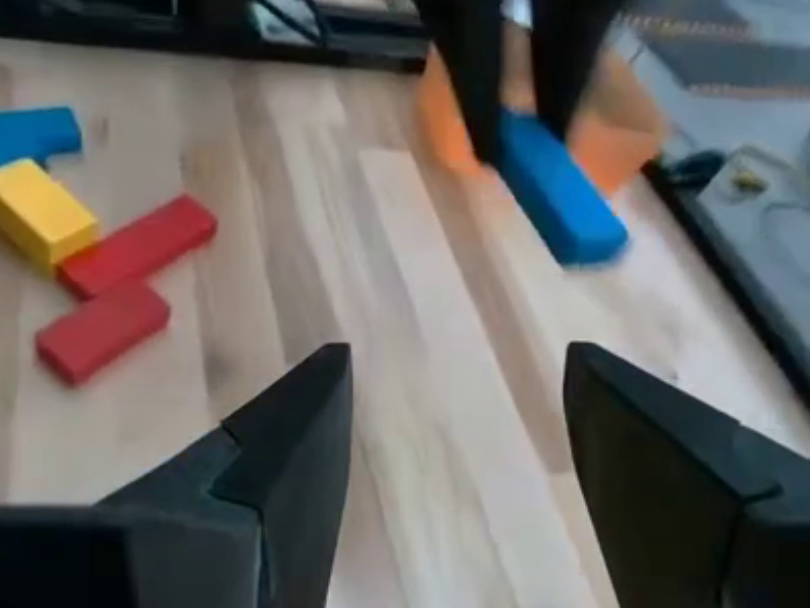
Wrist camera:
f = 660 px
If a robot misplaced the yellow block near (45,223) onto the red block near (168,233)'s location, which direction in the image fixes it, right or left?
left
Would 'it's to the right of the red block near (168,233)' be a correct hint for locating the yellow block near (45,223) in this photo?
no
